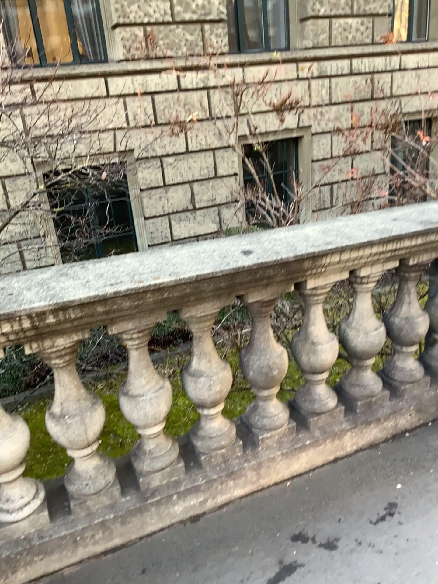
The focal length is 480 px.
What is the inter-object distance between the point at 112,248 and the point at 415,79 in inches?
93.7

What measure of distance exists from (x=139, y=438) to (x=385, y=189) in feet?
5.78

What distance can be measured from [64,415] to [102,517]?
44 centimetres

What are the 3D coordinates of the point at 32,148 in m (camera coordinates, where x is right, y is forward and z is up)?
(-0.79, 2.05, 0.59)

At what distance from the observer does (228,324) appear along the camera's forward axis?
10.2ft

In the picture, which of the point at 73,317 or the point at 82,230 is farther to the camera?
the point at 82,230

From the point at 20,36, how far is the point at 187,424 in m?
1.68

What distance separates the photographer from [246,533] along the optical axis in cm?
185

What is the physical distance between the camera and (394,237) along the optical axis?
1.87 metres

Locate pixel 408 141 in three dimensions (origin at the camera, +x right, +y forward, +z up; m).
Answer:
(1.11, 2.82, 0.84)

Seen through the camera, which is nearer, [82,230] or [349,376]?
[349,376]

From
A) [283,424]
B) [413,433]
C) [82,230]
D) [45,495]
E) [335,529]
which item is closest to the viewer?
[45,495]

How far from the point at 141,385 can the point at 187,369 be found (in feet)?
0.66

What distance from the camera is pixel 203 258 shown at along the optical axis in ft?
5.32

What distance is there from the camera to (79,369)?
6.84 ft

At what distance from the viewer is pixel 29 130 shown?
1958mm

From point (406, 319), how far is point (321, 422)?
2.05 feet

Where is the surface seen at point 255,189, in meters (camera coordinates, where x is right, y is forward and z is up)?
(0.21, 2.64, 0.53)

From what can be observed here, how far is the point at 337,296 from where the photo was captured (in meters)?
2.06

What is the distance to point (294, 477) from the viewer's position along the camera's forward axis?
2.11 m

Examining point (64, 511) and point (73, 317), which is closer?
point (73, 317)

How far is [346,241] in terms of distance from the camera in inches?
70.0

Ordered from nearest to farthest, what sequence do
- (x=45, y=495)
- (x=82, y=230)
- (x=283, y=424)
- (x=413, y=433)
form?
(x=45, y=495), (x=283, y=424), (x=413, y=433), (x=82, y=230)
